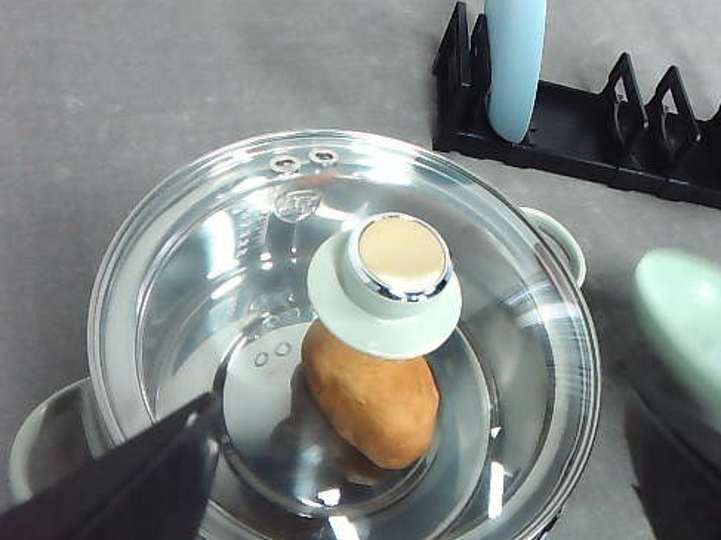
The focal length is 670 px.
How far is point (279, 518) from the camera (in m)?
0.36
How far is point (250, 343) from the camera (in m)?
0.41
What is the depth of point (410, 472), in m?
0.40
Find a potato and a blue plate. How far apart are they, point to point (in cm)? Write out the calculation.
Potato: at (379, 401), depth: about 34.6 cm
Blue plate: at (514, 8), depth: about 50.0 cm
Gap in the image plane: about 27.1 cm
Depth gap = 50.0 - 34.6 = 15.4 cm
Total distance = sqrt(gap in the image plane^2 + depth gap^2) = sqrt(27.1^2 + 15.4^2) = 31.2 cm
